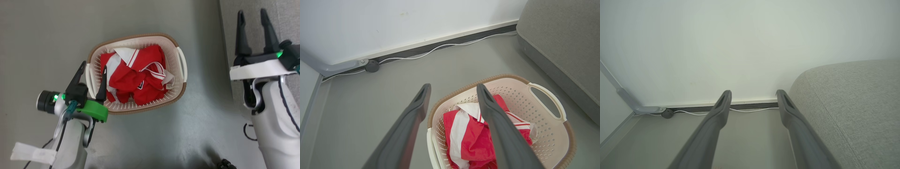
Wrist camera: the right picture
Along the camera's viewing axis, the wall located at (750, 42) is forty-four centimetres out.
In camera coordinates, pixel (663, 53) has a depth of forty-seven centimetres.
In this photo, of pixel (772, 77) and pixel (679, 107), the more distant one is pixel (679, 107).
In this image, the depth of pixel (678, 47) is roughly forty-six centimetres.
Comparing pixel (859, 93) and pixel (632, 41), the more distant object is pixel (632, 41).
